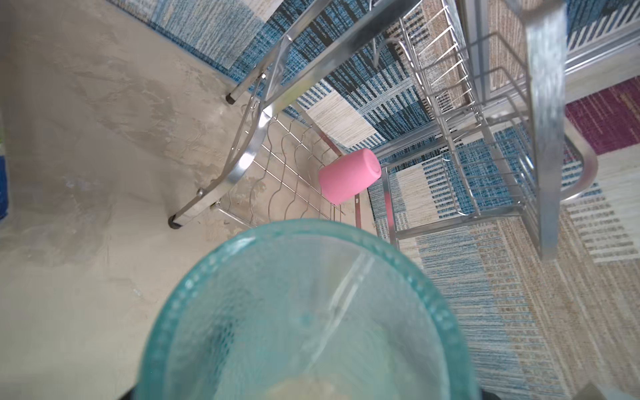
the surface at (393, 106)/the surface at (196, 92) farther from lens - The surface at (393, 106).
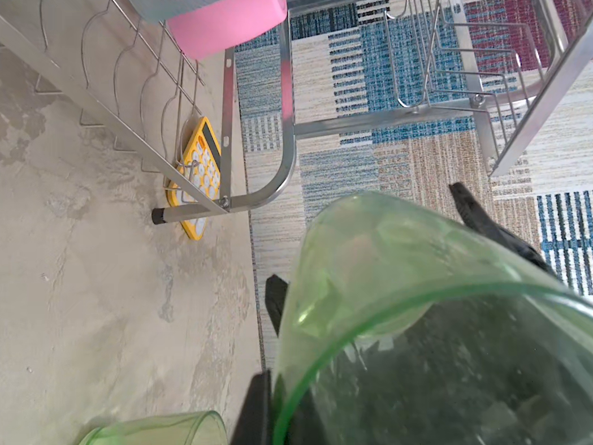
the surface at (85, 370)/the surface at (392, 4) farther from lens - The surface at (392, 4).
